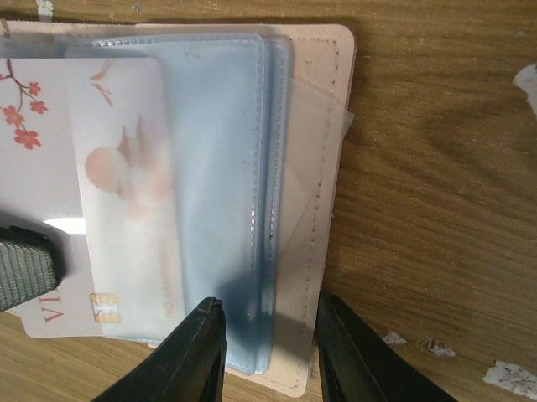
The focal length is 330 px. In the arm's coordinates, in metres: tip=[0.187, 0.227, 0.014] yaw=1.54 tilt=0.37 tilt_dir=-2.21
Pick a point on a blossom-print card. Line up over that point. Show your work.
Blossom-print card: at (85, 146)
Where the gripper would land: (271, 314)
Error right in the picture ≈ -0.048 m
Error up in the picture ≈ 0.050 m
Picture right, in the arm's axes = (cos(yaw), sin(yaw)) = (cos(1.54), sin(1.54)) = (0.031, 1.000)
Picture up, in the arm's axes = (-sin(yaw), cos(yaw)) = (-1.000, 0.031)
Move = error right · picture right + error up · picture up = -0.048 · (0.031, 1.000) + 0.050 · (-1.000, 0.031) = (-0.051, -0.046) m
Target = tip + move = (0.187, 0.227) + (-0.051, -0.046) = (0.136, 0.181) m
Length of the move = √((-0.051)² + (-0.046)²) = 0.069 m
Already lined up (within 0.02 m)? 0.069 ≥ 0.02, so no
